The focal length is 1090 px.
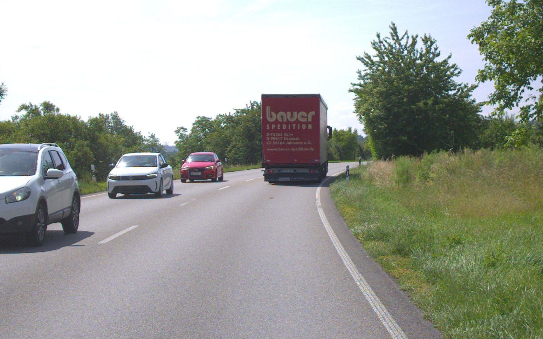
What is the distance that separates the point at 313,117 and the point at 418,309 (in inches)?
1417

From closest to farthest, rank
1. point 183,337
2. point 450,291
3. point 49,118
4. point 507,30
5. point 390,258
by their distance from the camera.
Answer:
1. point 183,337
2. point 450,291
3. point 390,258
4. point 507,30
5. point 49,118

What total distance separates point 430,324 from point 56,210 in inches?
368

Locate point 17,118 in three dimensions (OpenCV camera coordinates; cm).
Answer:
(-1471, -293, 6301)

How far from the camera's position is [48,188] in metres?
17.7

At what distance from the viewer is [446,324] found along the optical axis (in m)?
9.56

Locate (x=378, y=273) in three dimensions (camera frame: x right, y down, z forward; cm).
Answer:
(134, 130, 1373)

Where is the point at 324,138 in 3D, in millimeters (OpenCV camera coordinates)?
(2247, -1334, 46392)

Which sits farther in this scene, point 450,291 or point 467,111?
point 467,111

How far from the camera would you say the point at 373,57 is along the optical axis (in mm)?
69689

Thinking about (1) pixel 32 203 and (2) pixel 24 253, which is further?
(1) pixel 32 203

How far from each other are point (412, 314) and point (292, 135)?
36.3 meters

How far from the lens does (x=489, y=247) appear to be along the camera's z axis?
48.9 ft

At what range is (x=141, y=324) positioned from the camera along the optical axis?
953 centimetres

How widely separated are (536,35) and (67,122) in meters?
39.8

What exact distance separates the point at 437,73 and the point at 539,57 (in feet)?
145

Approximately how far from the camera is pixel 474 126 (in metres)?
69.1

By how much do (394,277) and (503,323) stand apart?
14.4 ft

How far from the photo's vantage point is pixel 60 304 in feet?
35.2

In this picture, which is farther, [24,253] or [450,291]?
[24,253]

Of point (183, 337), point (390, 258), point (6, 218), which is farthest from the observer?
point (6, 218)

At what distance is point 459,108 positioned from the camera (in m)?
69.5

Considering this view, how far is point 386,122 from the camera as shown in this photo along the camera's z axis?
69.1 meters
